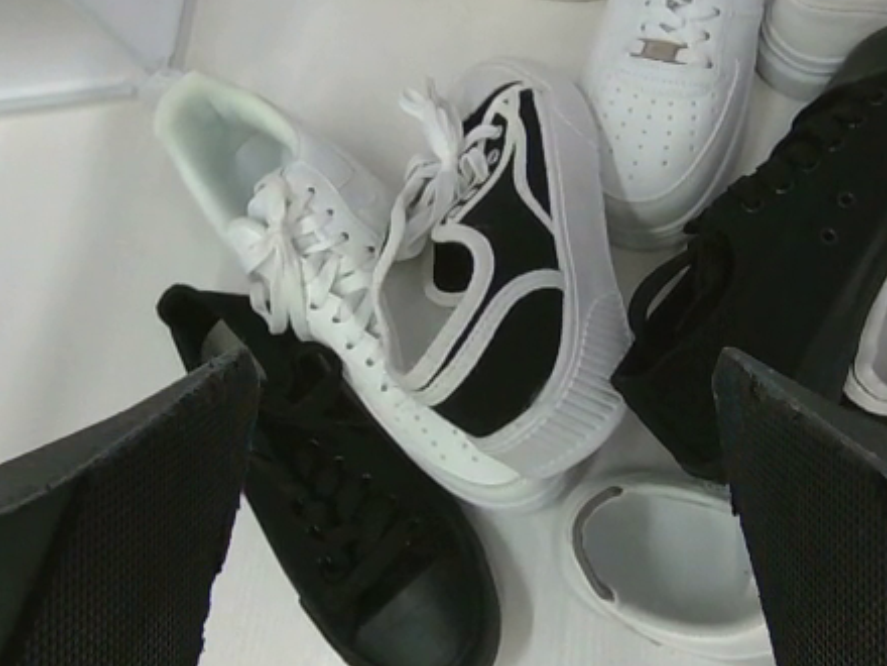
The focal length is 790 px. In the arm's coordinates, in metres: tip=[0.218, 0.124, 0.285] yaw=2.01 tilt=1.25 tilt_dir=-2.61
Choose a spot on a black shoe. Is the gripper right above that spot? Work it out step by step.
Black shoe: pixel (379, 551)
Where the gripper would land: (605, 475)
Error right in the picture ≈ -0.111 m
Error up in the picture ≈ -0.029 m
Picture right, in the arm's axes = (cos(yaw), sin(yaw)) = (cos(2.01), sin(2.01)) = (-0.425, 0.905)
Picture up, in the arm's axes = (-sin(yaw), cos(yaw)) = (-0.905, -0.425)
Move = error right × picture right + error up × picture up = -0.111 × (-0.425, 0.905) + (-0.029) × (-0.905, -0.425) = (0.073, -0.088) m
Goal = tip + move = (0.218, 0.124) + (0.073, -0.088) = (0.291, 0.036) m
Length of the move = √(0.073² + (-0.088)²) = 0.114 m
Lined up (within 0.02 m)? 0.114 ≥ 0.02, so no
